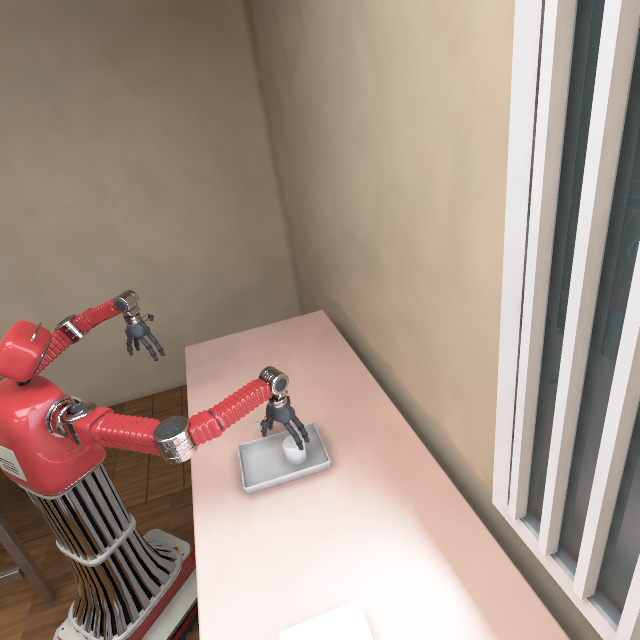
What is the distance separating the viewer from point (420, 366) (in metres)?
1.58

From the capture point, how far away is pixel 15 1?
240.1 centimetres

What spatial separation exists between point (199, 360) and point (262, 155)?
5.220 ft

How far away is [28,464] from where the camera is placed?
1.35 m

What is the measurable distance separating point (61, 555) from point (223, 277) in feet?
6.47

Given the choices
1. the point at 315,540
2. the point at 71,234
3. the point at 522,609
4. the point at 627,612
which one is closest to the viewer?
the point at 627,612

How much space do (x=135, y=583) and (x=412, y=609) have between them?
1.21 metres

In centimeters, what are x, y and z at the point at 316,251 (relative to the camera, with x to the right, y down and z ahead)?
(-2.1, -41.1, 266.6)

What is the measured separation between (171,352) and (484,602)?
2916 mm

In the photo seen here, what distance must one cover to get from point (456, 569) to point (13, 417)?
1.31 meters

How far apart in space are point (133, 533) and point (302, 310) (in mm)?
2221

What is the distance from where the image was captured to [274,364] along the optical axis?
6.982 ft

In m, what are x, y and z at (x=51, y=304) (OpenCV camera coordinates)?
(-1.864, -0.108, 3.088)

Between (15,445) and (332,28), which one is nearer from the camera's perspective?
(15,445)

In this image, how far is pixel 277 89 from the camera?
2.53 m

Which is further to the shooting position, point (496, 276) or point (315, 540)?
point (315, 540)

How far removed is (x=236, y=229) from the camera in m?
3.24

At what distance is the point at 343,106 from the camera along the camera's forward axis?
1.63m

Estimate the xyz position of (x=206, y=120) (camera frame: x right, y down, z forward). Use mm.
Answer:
(-739, -1300, 2897)

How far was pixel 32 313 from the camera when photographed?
3.08 meters

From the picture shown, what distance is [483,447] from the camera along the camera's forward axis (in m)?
1.28

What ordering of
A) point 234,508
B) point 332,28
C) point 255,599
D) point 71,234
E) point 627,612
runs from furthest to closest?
point 71,234 > point 332,28 > point 234,508 > point 255,599 > point 627,612

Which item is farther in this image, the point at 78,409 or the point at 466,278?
the point at 78,409
